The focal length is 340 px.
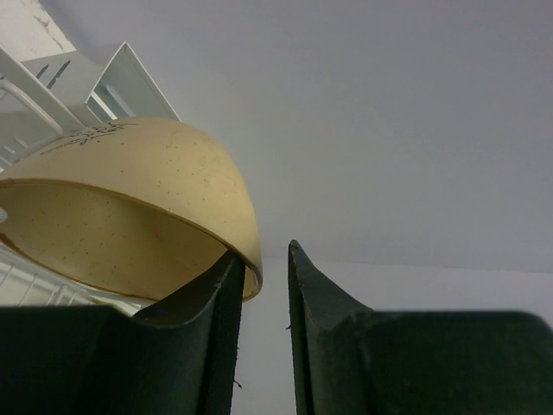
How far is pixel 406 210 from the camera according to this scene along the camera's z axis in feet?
2.046

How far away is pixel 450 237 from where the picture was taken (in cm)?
67.3

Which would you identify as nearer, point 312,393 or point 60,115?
point 312,393

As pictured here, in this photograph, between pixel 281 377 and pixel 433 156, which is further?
pixel 281 377

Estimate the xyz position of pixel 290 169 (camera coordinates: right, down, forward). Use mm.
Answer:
(15, -70, 587)

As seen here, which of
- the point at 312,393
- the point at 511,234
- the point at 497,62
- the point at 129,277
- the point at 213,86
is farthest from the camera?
the point at 511,234

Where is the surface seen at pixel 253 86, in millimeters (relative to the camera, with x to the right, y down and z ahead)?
(-38, -165, 445)

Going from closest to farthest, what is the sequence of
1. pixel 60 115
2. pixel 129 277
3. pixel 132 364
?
1. pixel 132 364
2. pixel 60 115
3. pixel 129 277

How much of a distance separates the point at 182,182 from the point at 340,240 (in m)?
0.686

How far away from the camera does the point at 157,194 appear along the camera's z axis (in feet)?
0.358

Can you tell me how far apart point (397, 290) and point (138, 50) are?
0.721m

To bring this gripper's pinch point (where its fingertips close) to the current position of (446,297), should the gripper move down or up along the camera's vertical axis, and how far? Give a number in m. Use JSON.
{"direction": "down", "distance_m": 0.177}

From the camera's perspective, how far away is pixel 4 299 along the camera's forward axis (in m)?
0.346

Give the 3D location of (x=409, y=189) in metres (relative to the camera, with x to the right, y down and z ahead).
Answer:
(0.216, -0.035, 0.567)

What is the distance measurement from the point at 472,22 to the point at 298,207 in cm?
43.0

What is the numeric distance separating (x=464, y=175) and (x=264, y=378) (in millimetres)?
623

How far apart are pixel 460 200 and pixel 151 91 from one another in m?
0.530

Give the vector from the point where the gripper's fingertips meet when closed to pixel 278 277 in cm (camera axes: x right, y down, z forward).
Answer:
(-0.1, 15.9, 78.0)

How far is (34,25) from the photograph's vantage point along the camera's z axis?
37.5cm

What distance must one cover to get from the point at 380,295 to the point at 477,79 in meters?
0.568

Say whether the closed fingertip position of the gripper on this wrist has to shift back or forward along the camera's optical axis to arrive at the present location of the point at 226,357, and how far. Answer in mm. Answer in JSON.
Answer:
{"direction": "back", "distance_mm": 44}

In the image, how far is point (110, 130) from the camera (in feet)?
0.410

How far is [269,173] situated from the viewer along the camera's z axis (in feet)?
1.990

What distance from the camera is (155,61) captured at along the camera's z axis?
1.450 ft

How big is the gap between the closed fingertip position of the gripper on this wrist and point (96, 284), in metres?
0.092

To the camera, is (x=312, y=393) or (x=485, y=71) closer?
(x=312, y=393)

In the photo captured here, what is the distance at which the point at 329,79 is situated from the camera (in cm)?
41.3
